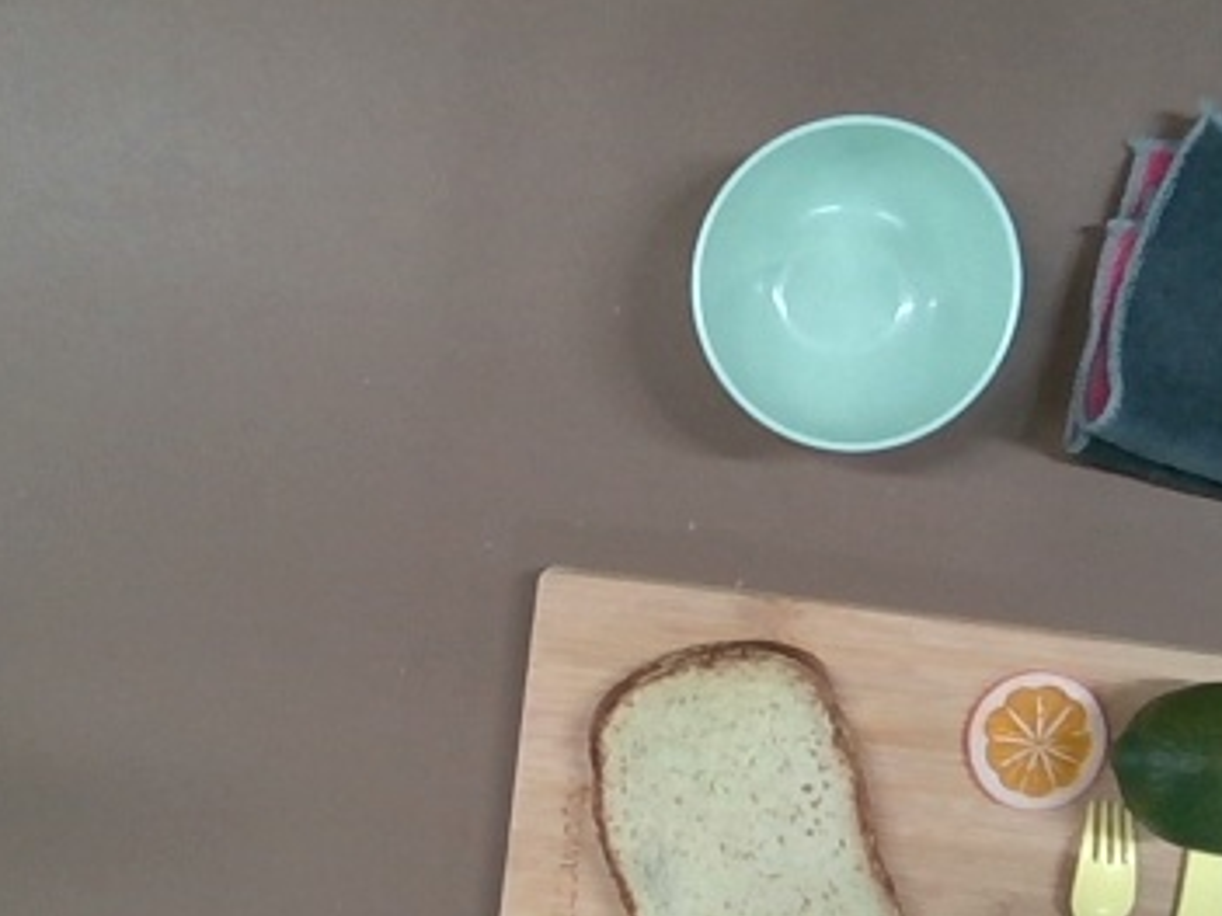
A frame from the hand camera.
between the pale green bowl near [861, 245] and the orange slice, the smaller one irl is the orange slice.
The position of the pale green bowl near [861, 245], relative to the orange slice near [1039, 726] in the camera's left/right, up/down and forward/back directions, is 7.6 cm left, 19.2 cm up and 2.2 cm back.
